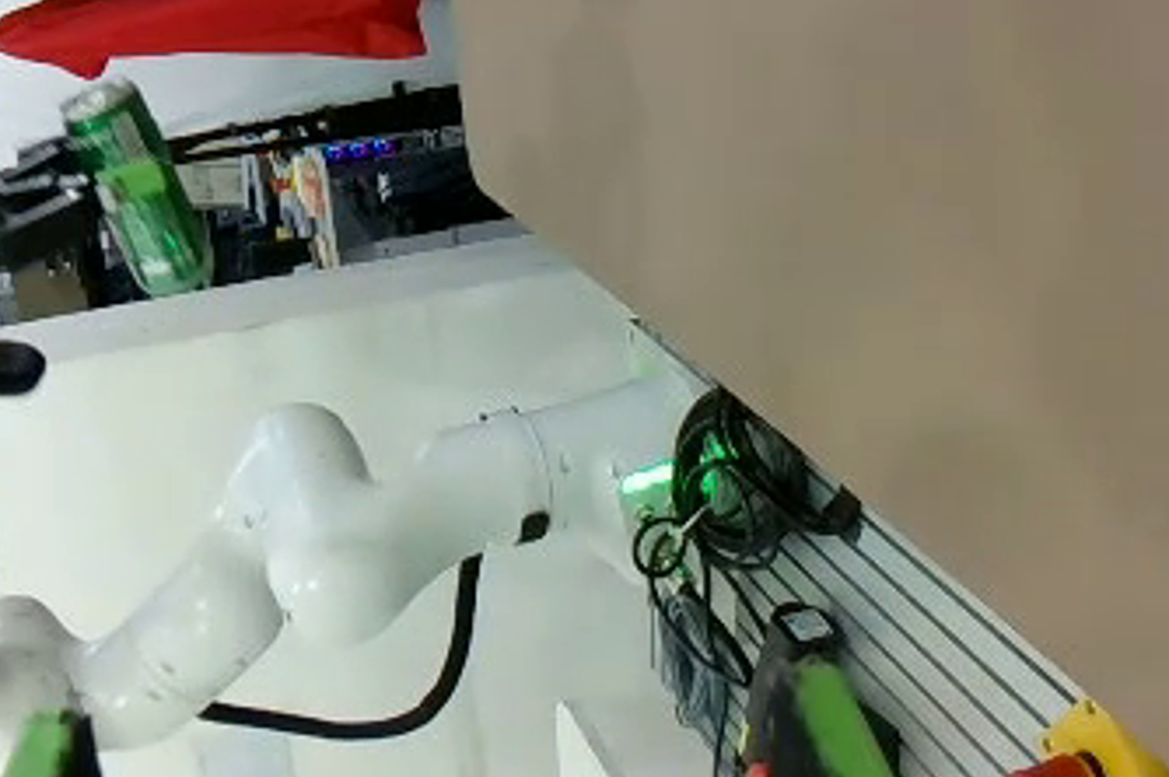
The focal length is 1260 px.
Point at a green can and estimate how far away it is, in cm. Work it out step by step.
Pixel: (159, 225)
Opposite edges: (92, 85), (188, 288)
Size in pixels = √((188 - 92)² + (288 - 85)²) = 225 px
Real size ≈ 13.6 cm
Distance from the camera = focal length × real size / size in pixels = 1260 × 13.6 / 225 = 76.2 cm
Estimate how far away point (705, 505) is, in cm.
101.3
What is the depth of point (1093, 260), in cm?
39.0
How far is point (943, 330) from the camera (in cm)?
48.7
